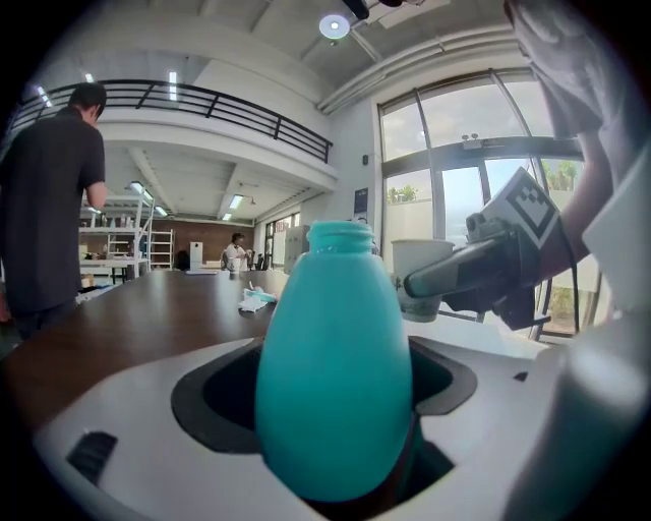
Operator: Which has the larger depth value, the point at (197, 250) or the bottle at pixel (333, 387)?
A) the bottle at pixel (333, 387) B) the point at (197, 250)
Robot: B
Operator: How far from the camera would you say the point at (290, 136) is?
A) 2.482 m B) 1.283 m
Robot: A
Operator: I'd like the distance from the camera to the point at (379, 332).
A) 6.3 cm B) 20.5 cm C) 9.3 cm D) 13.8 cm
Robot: A
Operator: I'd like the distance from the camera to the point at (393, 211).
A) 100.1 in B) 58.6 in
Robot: A
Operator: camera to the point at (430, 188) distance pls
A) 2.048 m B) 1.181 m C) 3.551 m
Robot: A
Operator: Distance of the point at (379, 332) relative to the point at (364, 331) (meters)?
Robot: 0.007 m
